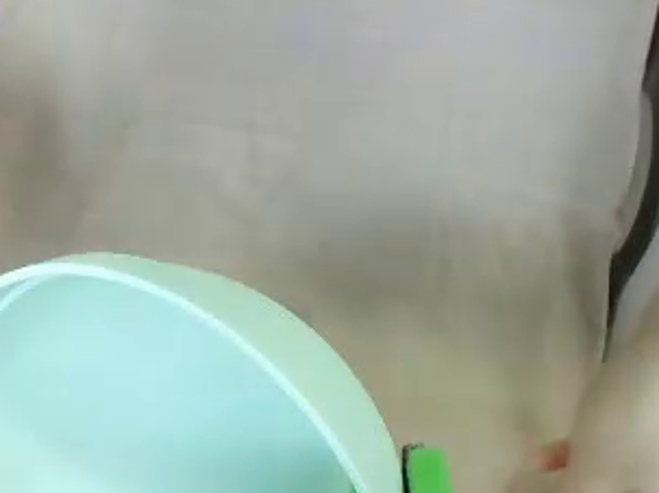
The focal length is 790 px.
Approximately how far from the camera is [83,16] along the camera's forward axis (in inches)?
18.74

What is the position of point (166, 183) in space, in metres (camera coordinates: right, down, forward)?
(-0.098, -0.038, 0.467)

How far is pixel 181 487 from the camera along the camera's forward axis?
173mm

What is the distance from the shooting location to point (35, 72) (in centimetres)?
48.7

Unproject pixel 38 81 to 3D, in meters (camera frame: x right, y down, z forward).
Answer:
(-0.191, -0.108, 0.488)

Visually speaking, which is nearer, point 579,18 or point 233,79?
point 579,18

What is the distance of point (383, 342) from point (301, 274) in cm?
6.0

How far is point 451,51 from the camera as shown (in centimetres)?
40.9

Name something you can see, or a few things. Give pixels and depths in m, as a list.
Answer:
- pale green bowl (142, 457): 0.172 m

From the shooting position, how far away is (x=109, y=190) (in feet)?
1.570

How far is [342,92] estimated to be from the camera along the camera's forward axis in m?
0.430

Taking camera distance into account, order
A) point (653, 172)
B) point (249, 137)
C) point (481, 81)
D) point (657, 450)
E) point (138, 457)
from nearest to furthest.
point (138, 457) → point (657, 450) → point (653, 172) → point (481, 81) → point (249, 137)

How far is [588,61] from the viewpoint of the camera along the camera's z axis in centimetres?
38.4

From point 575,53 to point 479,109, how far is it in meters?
0.059

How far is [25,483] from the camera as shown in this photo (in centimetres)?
17.1

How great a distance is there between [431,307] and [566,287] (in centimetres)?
7.3

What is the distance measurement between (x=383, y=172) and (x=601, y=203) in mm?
117

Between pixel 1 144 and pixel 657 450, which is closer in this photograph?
pixel 657 450
